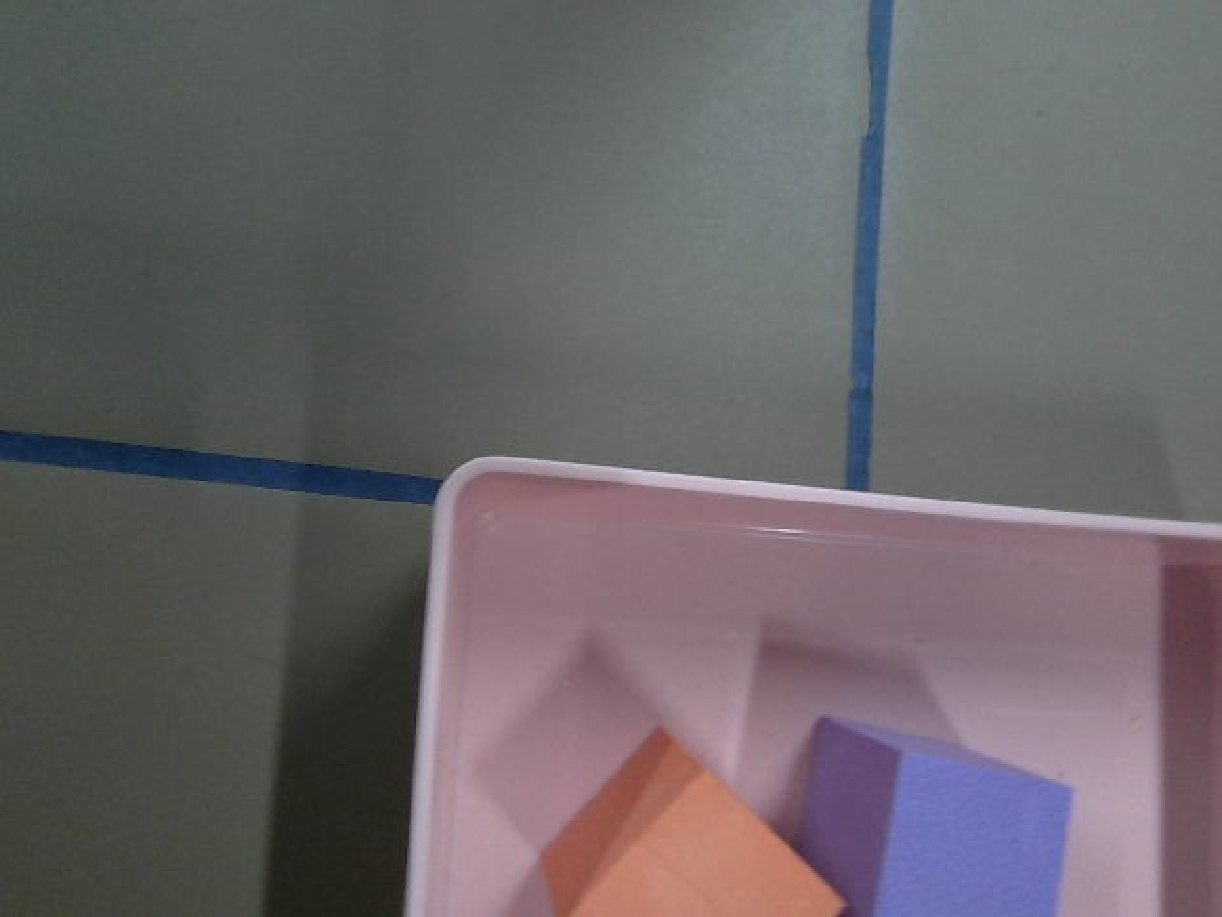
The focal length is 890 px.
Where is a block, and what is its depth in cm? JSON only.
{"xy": [923, 826], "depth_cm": 27.5}
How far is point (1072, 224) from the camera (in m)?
0.373
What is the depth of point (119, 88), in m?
0.315
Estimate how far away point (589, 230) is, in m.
0.339
